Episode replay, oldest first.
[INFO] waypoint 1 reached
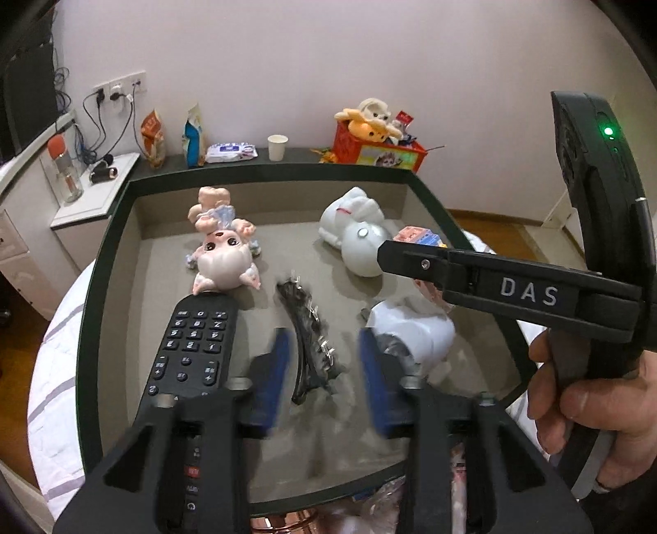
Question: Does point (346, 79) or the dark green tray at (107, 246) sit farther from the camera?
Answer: Point (346, 79) is further.

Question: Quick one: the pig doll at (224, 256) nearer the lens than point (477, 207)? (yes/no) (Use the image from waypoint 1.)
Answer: yes

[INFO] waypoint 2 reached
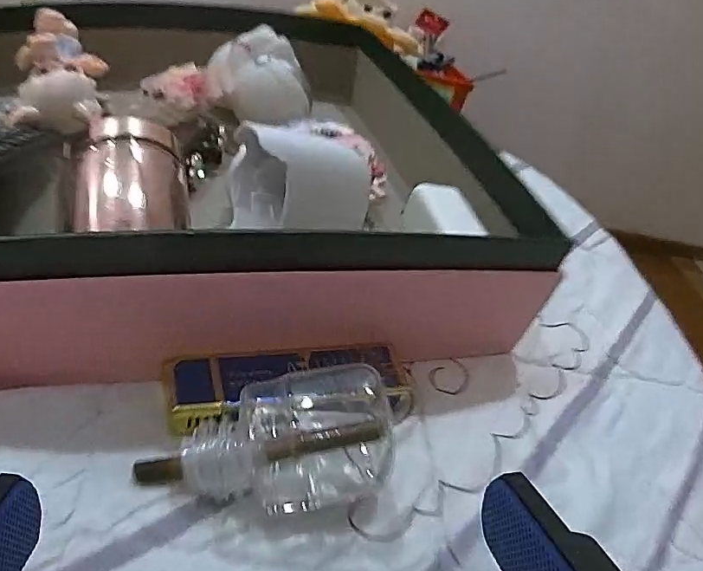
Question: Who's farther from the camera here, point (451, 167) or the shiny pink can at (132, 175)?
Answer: Point (451, 167) is farther.

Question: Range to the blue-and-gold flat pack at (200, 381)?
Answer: Its depth is about 15.4 cm.

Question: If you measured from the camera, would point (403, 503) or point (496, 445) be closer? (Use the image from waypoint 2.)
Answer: Point (403, 503) is closer.

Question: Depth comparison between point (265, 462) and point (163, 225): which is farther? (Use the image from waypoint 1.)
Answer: Point (163, 225) sits farther back.

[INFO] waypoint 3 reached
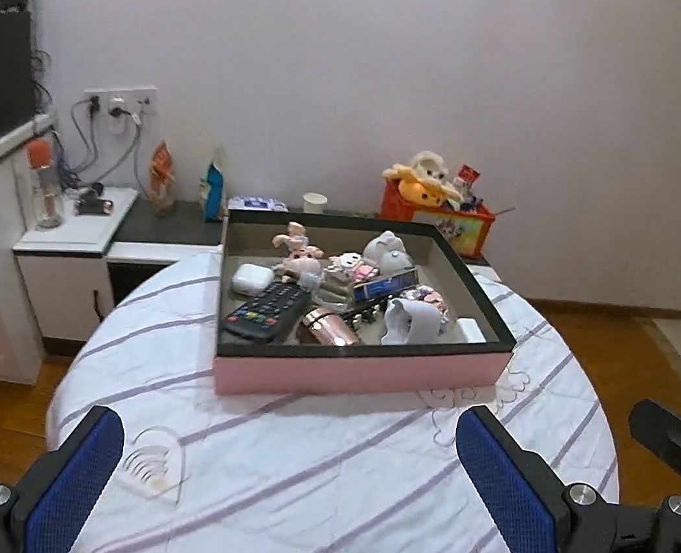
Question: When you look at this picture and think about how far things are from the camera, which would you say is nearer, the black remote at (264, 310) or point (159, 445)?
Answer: It's point (159, 445).

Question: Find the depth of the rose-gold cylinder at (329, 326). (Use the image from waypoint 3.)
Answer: Approximately 35.5 cm.

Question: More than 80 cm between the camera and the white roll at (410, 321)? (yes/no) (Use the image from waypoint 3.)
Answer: no

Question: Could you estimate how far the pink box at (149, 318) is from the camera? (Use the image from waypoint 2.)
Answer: 14.2 cm from the camera.

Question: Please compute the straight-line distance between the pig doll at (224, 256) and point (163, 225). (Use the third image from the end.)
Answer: Roughly 10.1 cm.

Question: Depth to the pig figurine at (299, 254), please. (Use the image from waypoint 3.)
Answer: That's 45.0 cm.

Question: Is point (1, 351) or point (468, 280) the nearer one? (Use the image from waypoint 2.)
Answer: The closer one is point (1, 351).

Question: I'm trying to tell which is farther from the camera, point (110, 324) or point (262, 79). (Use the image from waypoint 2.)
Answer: The farther one is point (262, 79).

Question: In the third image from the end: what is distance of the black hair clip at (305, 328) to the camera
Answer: Somewhere near 16.1 cm.

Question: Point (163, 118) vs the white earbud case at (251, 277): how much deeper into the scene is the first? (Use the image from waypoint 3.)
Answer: Around 68.5 cm deeper.

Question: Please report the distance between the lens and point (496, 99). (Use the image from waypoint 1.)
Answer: Point (496, 99) sits about 90.1 cm away.

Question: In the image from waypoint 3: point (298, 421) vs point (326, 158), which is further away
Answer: Point (326, 158), it's more distant.

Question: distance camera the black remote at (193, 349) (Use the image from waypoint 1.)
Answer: The camera is 11.8 cm from the black remote at (193, 349).

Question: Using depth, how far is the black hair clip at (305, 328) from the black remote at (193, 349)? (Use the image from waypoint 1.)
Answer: Straight line: 7.2 cm.

